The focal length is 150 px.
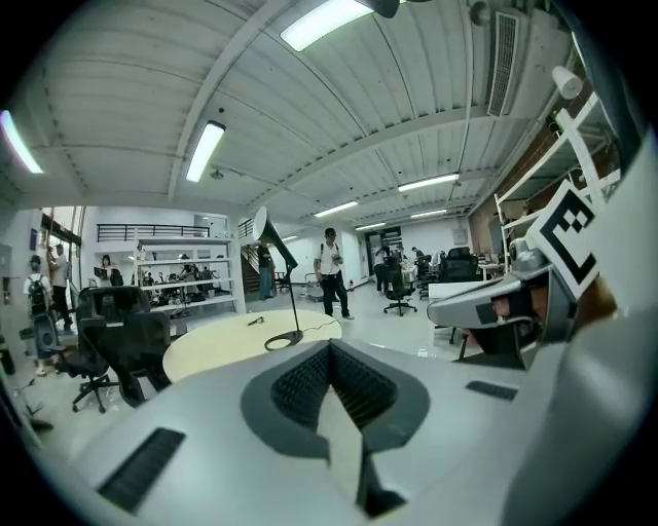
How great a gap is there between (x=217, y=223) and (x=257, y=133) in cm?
816.0

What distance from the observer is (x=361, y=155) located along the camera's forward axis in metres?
2.466

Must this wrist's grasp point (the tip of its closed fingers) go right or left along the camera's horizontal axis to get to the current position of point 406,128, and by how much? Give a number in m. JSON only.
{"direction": "right", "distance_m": 1.067}

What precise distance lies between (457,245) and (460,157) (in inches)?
157.32

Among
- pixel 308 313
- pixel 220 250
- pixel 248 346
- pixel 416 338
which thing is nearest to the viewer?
pixel 248 346

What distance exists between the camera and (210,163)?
1.928 m

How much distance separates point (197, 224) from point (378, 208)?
9374mm

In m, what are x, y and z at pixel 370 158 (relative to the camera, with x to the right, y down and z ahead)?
(0.775, -1.990, 2.563)

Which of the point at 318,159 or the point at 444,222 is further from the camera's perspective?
the point at 444,222

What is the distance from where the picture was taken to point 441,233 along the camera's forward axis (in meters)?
5.370

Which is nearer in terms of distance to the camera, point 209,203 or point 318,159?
point 318,159

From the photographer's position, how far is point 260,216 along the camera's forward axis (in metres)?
0.682

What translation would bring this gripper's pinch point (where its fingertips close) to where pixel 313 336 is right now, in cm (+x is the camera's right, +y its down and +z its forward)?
(-9.5, 33.4, 68.5)

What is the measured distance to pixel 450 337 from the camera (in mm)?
1744

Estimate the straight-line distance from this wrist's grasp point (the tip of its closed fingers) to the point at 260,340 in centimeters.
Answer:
84.5

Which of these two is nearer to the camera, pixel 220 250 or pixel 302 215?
pixel 302 215

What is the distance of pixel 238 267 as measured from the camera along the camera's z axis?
11.429 ft

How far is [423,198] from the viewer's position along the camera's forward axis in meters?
4.686

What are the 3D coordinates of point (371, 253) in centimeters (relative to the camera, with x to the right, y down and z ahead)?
(175.8, -46.7, 635.4)

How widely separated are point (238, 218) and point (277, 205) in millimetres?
1182

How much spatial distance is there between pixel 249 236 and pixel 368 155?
667.2 centimetres

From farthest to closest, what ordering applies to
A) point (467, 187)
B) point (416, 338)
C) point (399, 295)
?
point (467, 187) > point (399, 295) > point (416, 338)

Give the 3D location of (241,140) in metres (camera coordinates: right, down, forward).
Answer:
(-1.242, -1.757, 1.689)

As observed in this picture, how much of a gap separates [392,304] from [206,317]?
13.888ft

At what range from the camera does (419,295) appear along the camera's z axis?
410.7 centimetres

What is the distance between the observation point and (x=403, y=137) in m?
1.732

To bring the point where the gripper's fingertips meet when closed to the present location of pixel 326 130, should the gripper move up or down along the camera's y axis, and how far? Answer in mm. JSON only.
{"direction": "up", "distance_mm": 1944}
